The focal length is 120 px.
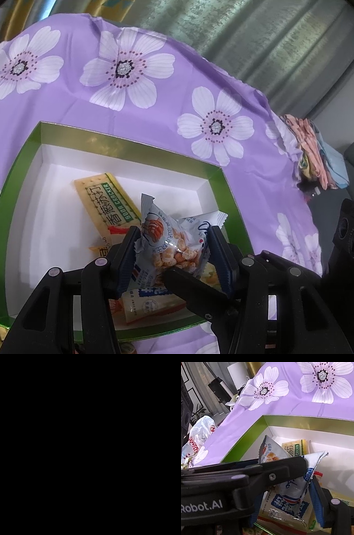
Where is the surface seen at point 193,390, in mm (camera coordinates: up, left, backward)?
(1074, 1460, -1813)

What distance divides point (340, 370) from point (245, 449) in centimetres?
38.3

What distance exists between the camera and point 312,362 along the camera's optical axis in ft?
1.095

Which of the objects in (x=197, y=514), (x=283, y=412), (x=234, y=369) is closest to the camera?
(x=197, y=514)

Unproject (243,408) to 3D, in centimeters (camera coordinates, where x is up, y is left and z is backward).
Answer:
(17.7, 10.9, -51.3)

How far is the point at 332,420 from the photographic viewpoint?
0.606ft

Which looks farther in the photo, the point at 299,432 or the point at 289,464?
the point at 299,432

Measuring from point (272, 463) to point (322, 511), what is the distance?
1.92 inches

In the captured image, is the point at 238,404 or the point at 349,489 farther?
the point at 238,404

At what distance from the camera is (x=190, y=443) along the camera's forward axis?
2.386ft

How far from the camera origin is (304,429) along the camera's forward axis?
241 millimetres

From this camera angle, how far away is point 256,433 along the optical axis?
10.99 inches

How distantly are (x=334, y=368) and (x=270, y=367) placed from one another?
0.297 m

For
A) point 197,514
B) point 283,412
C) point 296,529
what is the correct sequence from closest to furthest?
1. point 197,514
2. point 296,529
3. point 283,412

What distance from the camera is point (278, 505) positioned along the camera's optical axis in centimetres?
14.7

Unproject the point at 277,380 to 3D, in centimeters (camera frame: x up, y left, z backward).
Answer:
(30.2, -3.6, -47.8)

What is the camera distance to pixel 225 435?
1.420 feet

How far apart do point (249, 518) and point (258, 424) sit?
23.4 centimetres

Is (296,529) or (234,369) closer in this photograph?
(296,529)

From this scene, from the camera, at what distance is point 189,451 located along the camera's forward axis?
0.805 m

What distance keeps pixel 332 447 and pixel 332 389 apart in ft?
0.829

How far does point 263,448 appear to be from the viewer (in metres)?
0.135

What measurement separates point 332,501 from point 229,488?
0.068 meters
